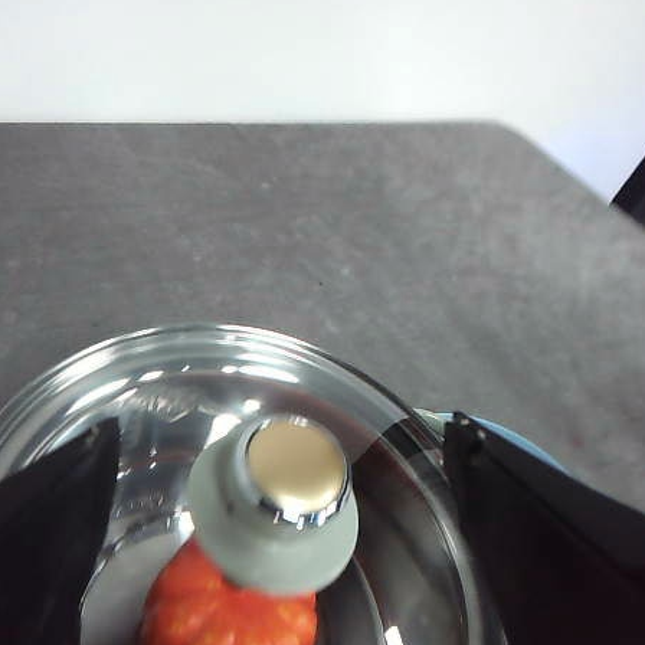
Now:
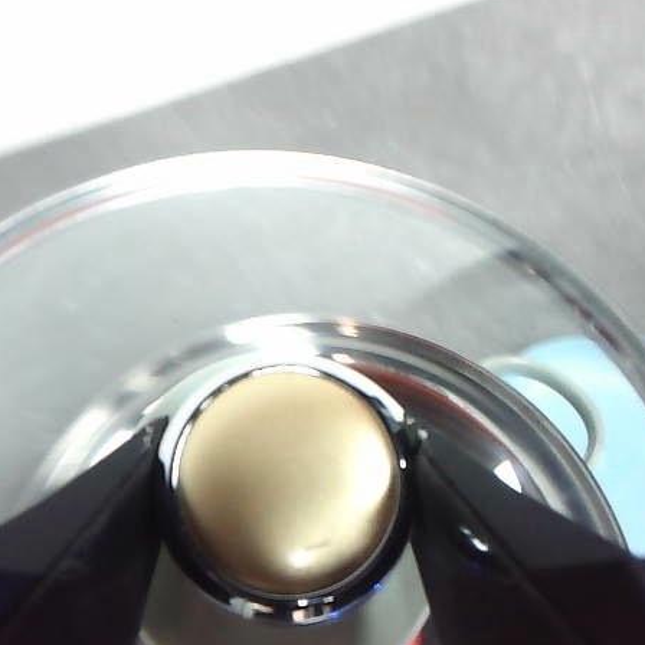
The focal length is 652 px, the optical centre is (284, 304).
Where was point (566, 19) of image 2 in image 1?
[464, 156]
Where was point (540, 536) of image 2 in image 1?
on the gripper
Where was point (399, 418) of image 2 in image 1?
moved
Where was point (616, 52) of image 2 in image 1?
[499, 193]
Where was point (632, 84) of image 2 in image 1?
[508, 221]
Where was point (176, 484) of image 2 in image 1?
moved
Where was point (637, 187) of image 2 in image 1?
[502, 304]
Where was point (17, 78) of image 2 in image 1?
out of view
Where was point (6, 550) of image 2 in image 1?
on the gripper
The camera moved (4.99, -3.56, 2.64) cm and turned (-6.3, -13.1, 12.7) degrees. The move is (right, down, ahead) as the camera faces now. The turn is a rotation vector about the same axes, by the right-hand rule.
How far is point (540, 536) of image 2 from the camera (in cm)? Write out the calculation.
Same point in image 1: it moves with the camera, so can't triangulate
Depth ≈ 8.4 cm
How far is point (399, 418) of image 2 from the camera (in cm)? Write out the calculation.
Same point in image 1: it moved, so can't triangulate
Depth ≈ 11.4 cm
